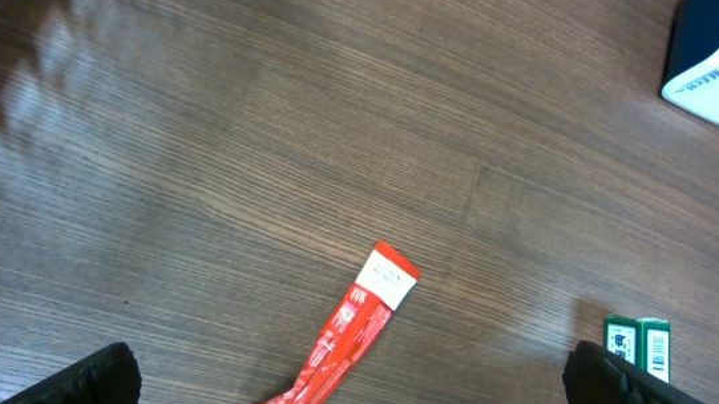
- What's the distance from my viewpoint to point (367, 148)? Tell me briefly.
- The range from the camera to point (367, 148) is 28.4 cm.
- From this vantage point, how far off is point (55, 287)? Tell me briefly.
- In this image, the depth of point (55, 287) is roughly 22.4 cm.
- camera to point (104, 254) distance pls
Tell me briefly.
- The estimated depth of point (104, 254) from the camera is 23.3 cm.
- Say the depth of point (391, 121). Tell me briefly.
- The range from the camera to point (391, 121) is 29.2 cm.
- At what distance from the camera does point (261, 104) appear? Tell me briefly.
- From where the picture was taken, point (261, 104) is about 26.9 cm away.
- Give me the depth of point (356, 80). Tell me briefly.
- From the viewpoint of this photo, point (356, 80) is 28.9 cm away.
